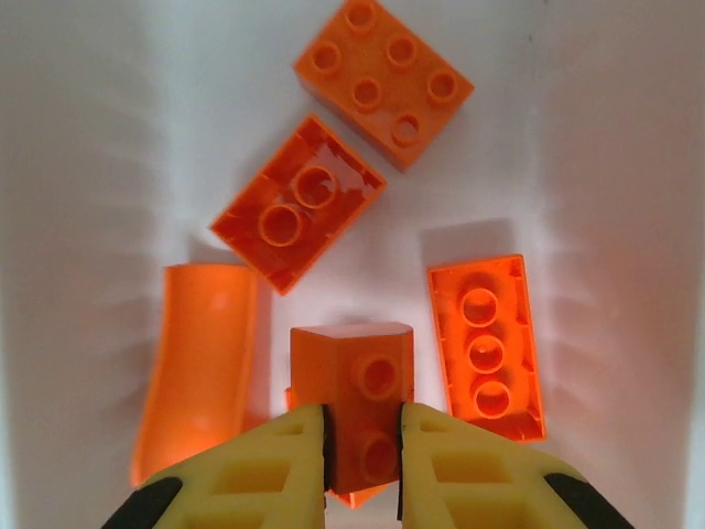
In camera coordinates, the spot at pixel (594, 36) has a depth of 0.117 meters.
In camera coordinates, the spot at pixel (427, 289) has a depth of 0.154 meters.
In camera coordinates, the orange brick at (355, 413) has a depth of 0.085 meters.
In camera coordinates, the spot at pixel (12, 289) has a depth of 0.108 meters.
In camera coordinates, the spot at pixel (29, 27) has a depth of 0.115 meters.
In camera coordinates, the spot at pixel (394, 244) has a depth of 0.153 meters.
